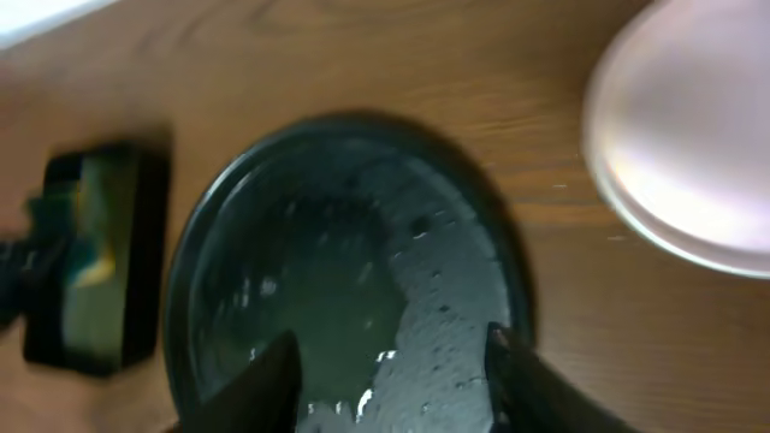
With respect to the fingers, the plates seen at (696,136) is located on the right.
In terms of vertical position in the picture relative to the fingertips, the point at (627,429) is further down.
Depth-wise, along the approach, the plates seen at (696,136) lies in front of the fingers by 18 centimeters.
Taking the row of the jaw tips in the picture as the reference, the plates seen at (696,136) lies above it.
